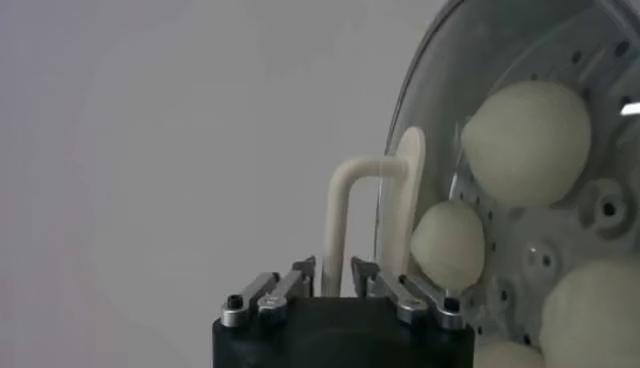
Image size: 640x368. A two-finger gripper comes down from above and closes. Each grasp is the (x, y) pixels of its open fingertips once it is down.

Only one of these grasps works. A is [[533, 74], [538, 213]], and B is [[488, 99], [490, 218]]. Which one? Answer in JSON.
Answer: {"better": "A", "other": "slips"}

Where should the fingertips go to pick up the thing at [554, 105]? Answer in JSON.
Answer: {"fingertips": [[524, 78], [524, 216]]}

